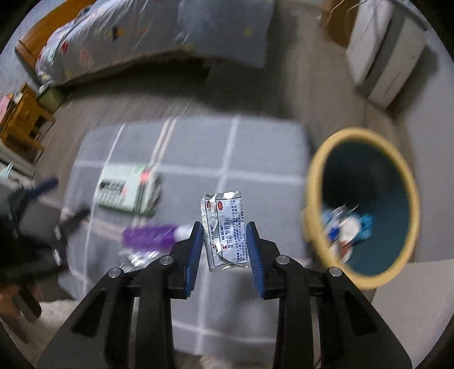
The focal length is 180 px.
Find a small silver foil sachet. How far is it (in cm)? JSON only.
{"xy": [223, 227], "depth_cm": 12.2}
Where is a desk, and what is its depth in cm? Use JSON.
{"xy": [264, 148], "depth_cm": 26.7}
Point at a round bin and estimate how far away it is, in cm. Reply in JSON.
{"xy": [315, 182], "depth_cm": 20.6}
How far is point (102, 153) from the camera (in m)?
0.309
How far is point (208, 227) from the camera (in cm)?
12.0
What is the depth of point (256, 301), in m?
0.194
